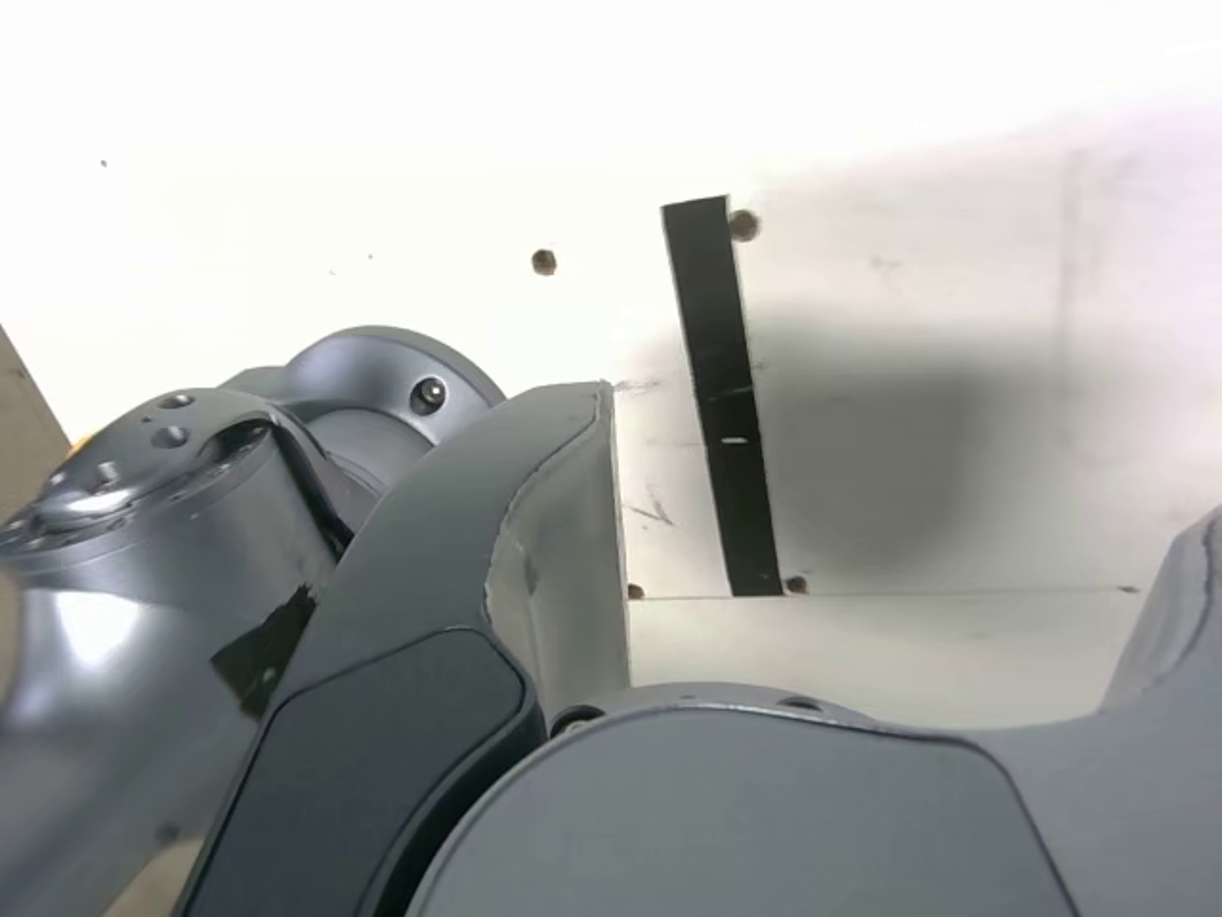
Input: How far is the thin black strip from where the picture was taken? Answer in millimetres. Use a full sentence.
Output: The depth of the thin black strip is 250 millimetres.
Input: Find the true width of the thin black strip. Answer in millimetres. Use a full sentence.
Output: Measured across, the thin black strip comes to 19 millimetres.
